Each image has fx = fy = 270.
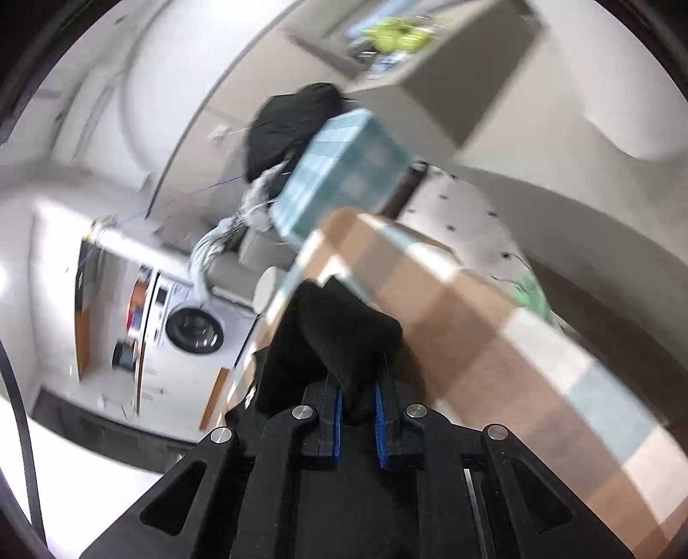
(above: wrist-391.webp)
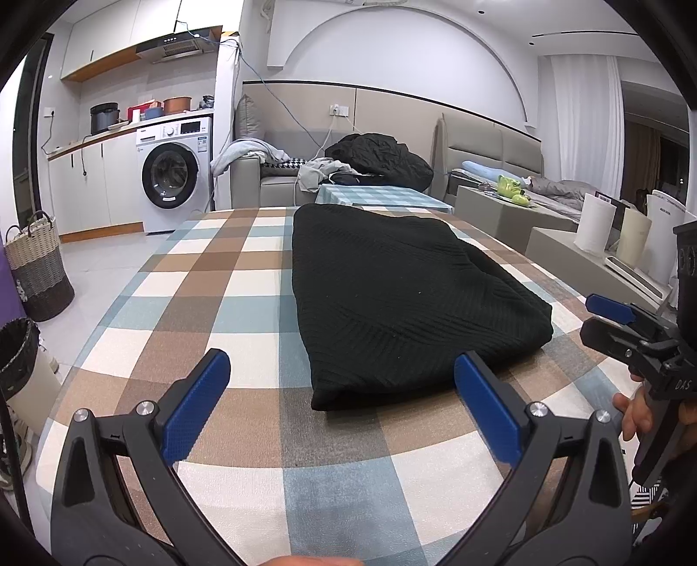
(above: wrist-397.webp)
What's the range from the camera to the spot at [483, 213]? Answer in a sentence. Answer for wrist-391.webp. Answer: As far as I can tell, the spot at [483, 213] is 0.701 meters from the camera.
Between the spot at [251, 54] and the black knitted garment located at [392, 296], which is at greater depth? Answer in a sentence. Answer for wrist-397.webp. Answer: Ranking the spot at [251, 54] and the black knitted garment located at [392, 296] by depth, the farther comes out as the spot at [251, 54].
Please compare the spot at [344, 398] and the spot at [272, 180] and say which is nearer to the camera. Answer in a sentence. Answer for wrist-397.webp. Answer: Looking at the spot at [344, 398] and the spot at [272, 180], what sits nearer the lens is the spot at [344, 398].
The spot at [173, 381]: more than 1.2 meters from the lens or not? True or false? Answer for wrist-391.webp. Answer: True.
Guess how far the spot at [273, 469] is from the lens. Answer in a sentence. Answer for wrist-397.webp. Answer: Looking through the camera, the spot at [273, 469] is about 0.125 meters away.
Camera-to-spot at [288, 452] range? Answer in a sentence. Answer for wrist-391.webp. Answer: Looking through the camera, the spot at [288, 452] is about 0.061 meters away.
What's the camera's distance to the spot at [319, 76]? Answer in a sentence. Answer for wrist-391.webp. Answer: The spot at [319, 76] sits 2.021 meters from the camera.
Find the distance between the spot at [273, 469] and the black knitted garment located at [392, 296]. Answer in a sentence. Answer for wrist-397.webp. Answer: In the real scene, the spot at [273, 469] and the black knitted garment located at [392, 296] are separated by 0.202 meters, point to point.
